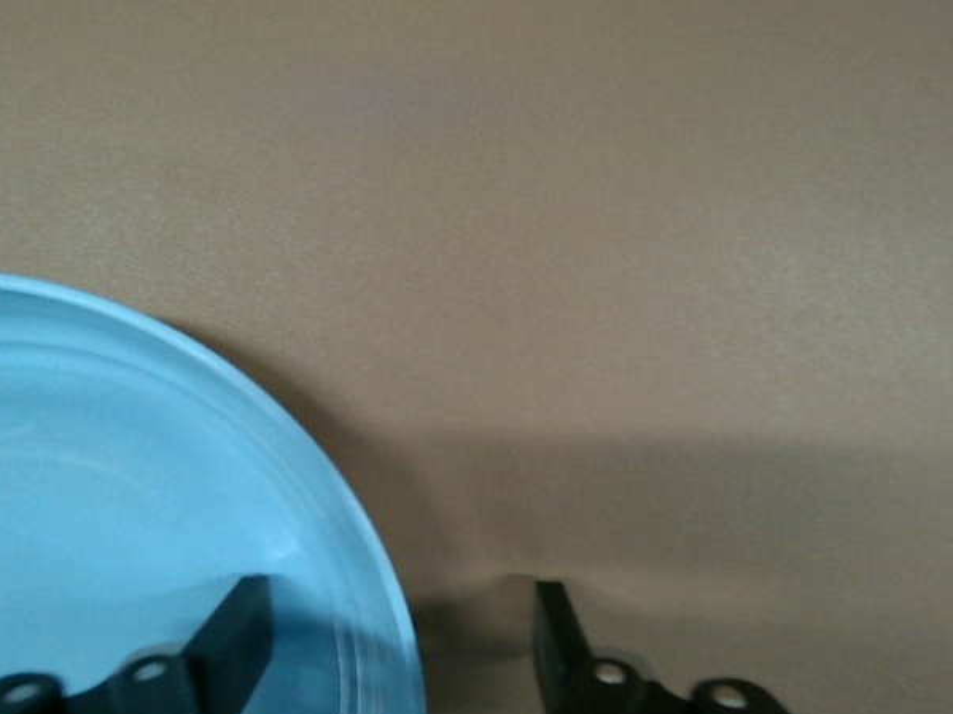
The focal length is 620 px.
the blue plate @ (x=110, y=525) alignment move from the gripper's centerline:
Left: 70mm; up: 28mm.
